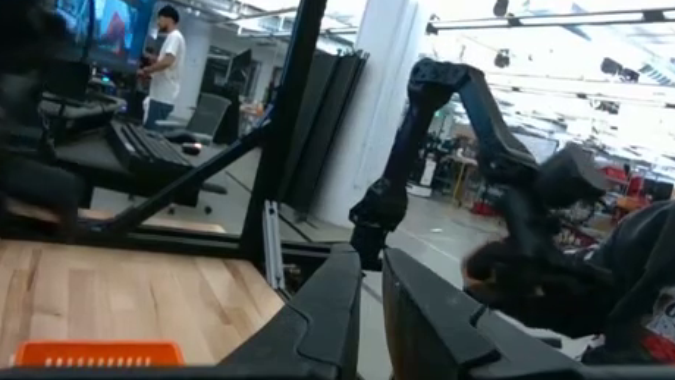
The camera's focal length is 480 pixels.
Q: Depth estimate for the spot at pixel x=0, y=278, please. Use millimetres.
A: roughly 466 millimetres
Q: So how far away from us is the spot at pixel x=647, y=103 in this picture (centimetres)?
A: roughly 389.2 centimetres
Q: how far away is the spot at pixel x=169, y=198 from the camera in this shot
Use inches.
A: roughly 26.1 inches
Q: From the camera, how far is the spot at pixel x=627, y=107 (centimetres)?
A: roughly 396.7 centimetres
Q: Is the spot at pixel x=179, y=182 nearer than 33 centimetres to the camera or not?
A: nope
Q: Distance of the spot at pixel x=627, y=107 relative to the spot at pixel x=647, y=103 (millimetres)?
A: roughly 146 millimetres
